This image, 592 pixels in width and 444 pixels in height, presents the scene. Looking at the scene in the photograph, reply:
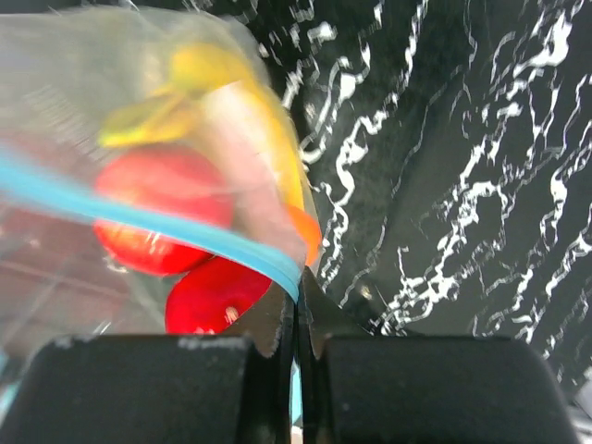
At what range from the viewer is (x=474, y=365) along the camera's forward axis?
0.032m

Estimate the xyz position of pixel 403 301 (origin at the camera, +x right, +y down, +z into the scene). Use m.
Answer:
(0.119, 0.086, 0.412)

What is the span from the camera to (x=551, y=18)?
31.1cm

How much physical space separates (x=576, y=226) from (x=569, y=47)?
0.182m

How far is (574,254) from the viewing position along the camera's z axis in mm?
398

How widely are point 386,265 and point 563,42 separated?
261 millimetres

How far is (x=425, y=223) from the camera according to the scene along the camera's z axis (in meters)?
0.378

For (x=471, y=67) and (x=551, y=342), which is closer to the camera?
(x=471, y=67)

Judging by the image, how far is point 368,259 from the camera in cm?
39.1

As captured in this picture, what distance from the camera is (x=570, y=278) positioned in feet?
1.343

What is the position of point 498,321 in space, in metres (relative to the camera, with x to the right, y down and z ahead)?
(0.237, 0.114, 0.428)

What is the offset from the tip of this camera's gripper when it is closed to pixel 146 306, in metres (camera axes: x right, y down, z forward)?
(-0.117, 0.043, 0.132)

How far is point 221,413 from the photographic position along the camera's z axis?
31 millimetres

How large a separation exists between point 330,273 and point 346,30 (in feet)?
0.774

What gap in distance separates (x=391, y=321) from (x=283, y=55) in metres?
0.307

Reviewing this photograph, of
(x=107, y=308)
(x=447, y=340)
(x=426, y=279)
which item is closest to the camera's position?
(x=447, y=340)

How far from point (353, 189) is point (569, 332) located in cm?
33.2

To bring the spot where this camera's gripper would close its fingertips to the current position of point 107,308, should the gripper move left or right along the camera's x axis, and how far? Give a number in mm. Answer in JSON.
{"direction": "left", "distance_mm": 149}

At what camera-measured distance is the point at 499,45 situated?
31.7cm

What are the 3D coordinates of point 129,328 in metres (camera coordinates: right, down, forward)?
(-0.137, 0.083, 0.289)

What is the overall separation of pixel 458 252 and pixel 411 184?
98mm

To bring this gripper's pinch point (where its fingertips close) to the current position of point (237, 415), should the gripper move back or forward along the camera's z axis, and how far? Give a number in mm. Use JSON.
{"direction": "back", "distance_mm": 115}

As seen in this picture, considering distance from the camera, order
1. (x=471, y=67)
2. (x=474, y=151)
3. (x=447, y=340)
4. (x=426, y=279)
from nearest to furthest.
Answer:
1. (x=447, y=340)
2. (x=471, y=67)
3. (x=474, y=151)
4. (x=426, y=279)

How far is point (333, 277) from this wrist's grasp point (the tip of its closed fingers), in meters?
0.254

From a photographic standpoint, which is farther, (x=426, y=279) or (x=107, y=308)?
(x=426, y=279)

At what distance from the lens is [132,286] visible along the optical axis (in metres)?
0.275
